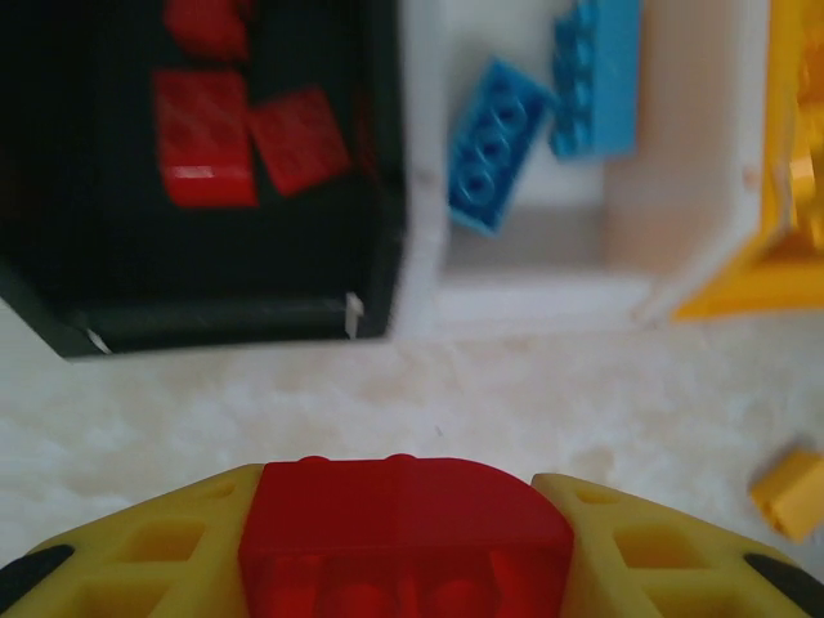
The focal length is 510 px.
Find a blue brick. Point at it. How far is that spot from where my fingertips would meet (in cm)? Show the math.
Where the fingertips would meet: at (407, 498), depth ≈ 9.4 cm
Blue brick: at (507, 110), depth ≈ 20.8 cm
Ahead = object depth − fingertip depth = 20.8 − 9.4 = 11.4 cm
Right of the fingertips ≈ 4.2 cm
Down from the fingertips ≈ -11.8 cm
Straight-line distance = √(ahead² + right² + down²) = √(11.4² + 4.2² + (-11.8)²) = 16.9 cm
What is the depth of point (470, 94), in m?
0.224
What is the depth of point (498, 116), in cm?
20.9
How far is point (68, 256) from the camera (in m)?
0.171
